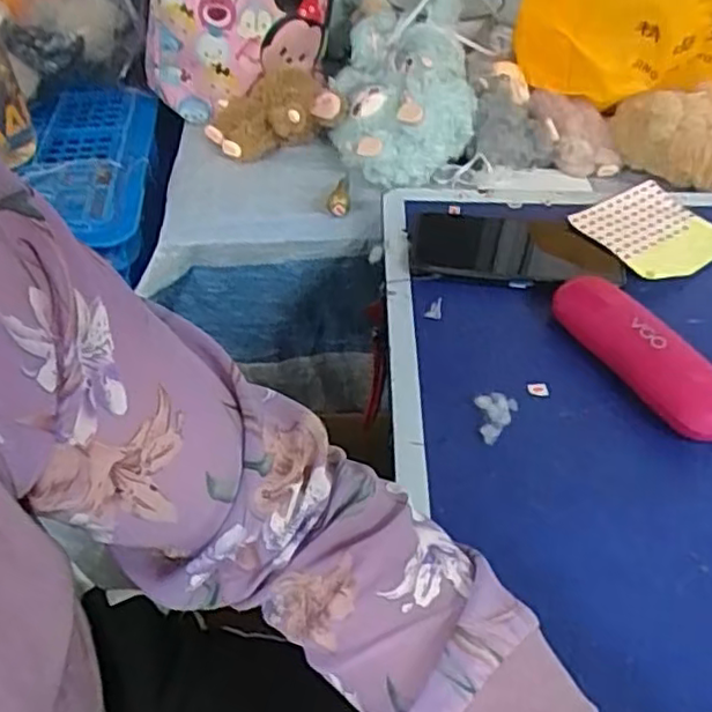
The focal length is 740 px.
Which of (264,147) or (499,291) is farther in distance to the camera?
(264,147)

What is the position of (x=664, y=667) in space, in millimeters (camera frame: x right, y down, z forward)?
(155, 157, 372)

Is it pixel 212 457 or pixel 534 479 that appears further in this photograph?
pixel 534 479

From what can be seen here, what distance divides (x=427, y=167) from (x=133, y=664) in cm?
47.8

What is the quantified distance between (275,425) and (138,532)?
3.40 inches

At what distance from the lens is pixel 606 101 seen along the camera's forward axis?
735 mm

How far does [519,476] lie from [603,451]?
0.060 meters

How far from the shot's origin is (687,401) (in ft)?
1.537

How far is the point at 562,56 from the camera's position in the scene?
724mm

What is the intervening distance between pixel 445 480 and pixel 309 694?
193 mm

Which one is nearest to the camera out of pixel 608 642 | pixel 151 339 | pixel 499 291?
pixel 151 339

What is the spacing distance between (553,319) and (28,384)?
399mm

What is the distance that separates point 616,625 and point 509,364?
0.188m

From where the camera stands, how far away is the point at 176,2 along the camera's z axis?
0.692 meters

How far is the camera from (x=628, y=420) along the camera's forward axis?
48.6 cm

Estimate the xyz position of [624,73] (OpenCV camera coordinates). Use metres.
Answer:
(0.259, -0.272, 0.712)

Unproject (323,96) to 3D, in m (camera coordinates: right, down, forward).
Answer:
(-0.032, -0.250, 0.713)

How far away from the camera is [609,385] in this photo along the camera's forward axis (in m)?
0.503

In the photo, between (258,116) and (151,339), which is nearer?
(151,339)

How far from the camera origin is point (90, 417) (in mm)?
263

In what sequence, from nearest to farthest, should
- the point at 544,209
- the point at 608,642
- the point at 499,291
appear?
the point at 608,642 < the point at 499,291 < the point at 544,209

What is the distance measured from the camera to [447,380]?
1.628 ft

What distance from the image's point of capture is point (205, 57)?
2.382ft
